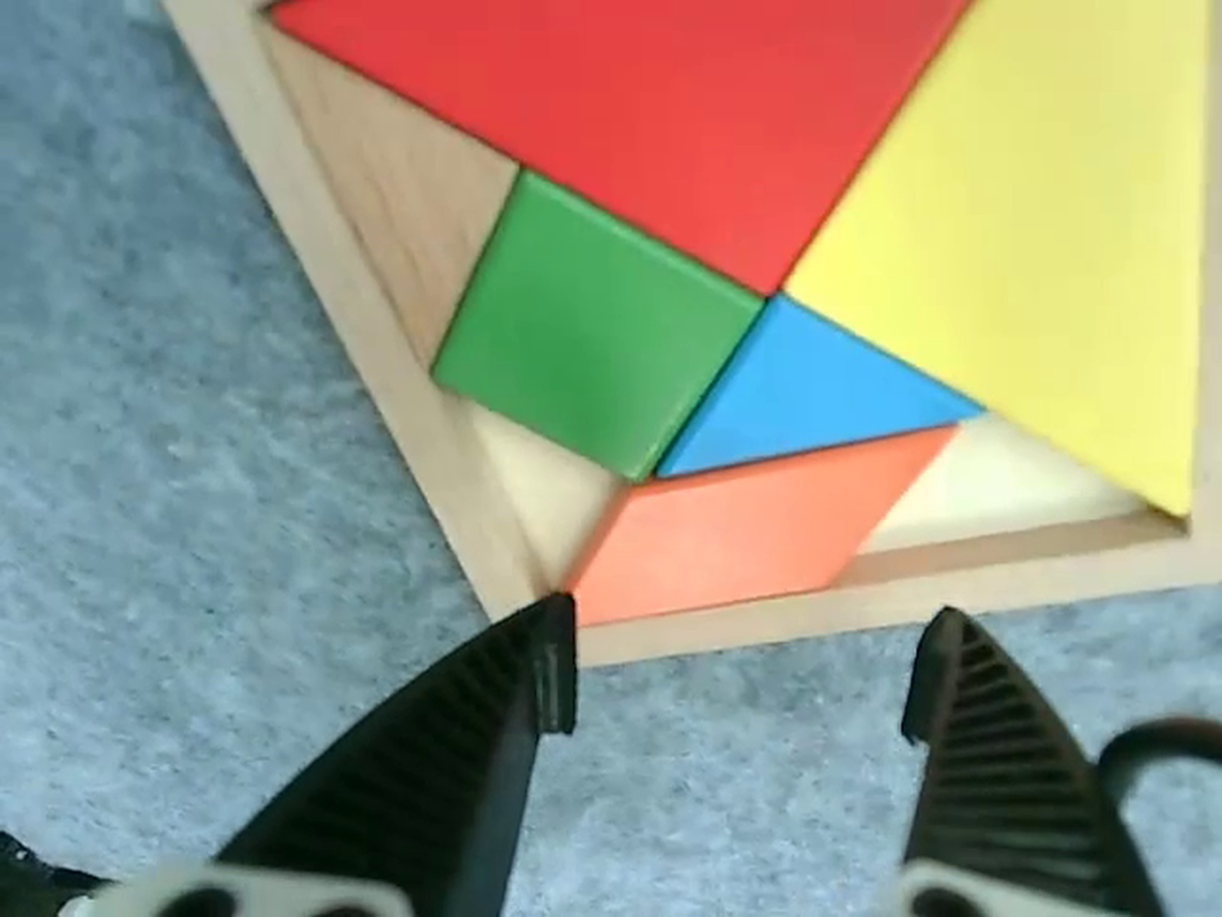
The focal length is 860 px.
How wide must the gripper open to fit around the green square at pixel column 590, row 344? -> approx. 0.036 metres
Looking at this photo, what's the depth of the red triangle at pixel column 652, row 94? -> approx. 0.104 metres
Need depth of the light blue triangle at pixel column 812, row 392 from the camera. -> approx. 0.122 metres
